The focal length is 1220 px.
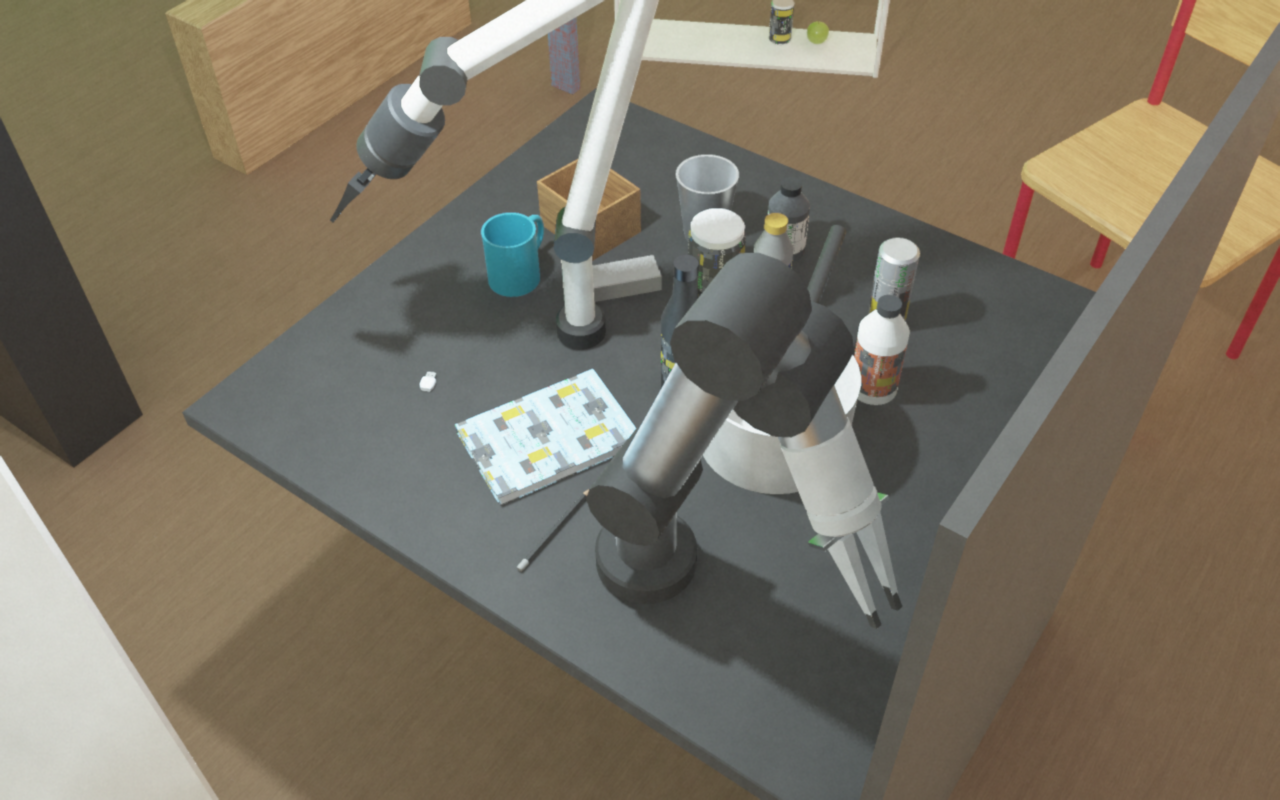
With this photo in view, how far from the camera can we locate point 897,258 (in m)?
1.606

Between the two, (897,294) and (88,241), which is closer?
(897,294)

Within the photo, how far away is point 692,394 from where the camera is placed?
3.703 ft

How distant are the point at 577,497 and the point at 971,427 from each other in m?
0.521

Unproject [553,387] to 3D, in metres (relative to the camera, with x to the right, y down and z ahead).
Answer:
(-0.115, -0.017, 1.619)

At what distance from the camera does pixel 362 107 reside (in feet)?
11.130

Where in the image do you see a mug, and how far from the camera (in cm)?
(516, 261), 171.3 cm

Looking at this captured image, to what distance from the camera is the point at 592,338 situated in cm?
167.3

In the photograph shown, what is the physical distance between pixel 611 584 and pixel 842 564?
0.299 metres

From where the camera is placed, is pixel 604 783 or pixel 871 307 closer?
pixel 871 307

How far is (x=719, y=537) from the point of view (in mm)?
1474

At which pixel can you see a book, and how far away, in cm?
(545, 436), 156.2 cm

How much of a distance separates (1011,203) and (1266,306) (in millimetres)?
639

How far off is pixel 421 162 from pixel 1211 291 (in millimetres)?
1990

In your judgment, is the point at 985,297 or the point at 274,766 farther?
the point at 274,766

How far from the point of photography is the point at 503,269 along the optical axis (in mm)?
1723

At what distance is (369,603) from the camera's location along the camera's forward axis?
7.580 ft

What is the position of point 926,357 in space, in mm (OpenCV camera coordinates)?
(393, -58, 1670)

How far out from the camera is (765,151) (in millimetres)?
3236
